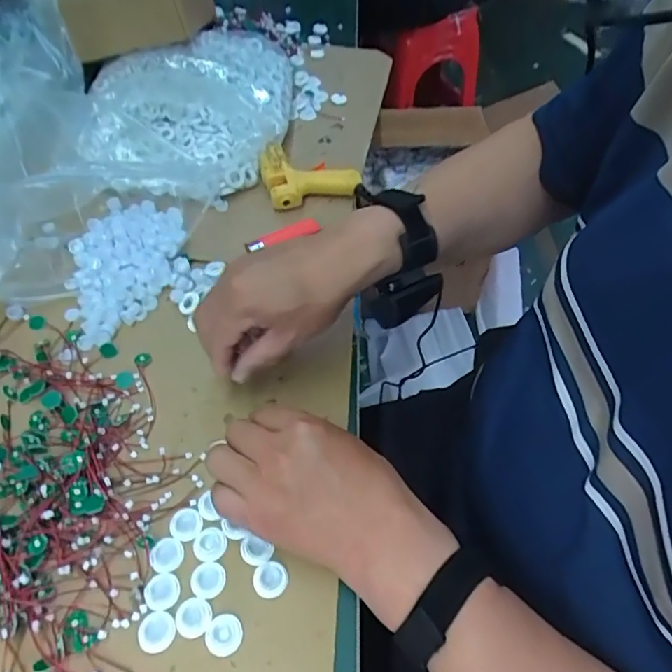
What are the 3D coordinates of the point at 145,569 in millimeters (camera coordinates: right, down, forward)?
(-131, 160, 354)

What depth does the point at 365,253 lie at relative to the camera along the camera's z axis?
39.2 cm

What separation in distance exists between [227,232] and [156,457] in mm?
250

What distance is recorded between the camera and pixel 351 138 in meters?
0.669

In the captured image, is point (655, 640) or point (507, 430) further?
point (507, 430)

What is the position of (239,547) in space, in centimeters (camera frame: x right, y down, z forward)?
(-6.8, 14.9, 36.5)

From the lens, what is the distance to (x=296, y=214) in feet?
1.899

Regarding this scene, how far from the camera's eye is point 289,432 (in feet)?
1.107

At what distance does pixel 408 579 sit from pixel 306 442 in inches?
3.98

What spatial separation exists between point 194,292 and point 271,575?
265 mm

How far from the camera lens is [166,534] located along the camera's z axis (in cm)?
36.9

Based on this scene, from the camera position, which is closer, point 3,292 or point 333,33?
point 3,292

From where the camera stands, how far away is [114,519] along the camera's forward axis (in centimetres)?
37.0

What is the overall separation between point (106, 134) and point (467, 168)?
366 millimetres

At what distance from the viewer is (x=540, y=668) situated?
0.907 feet

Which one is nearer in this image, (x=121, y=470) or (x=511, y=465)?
(x=511, y=465)

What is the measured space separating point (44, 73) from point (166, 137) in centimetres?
15.1

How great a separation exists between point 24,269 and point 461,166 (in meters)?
0.414

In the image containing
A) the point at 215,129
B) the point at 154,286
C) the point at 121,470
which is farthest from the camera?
the point at 215,129

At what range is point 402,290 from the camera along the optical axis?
1.424 ft

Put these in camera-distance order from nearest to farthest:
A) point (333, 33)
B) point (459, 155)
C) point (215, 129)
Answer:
point (459, 155), point (215, 129), point (333, 33)

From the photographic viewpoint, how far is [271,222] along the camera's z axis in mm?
569

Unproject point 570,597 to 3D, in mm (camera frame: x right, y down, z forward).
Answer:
(140, 155, 307)
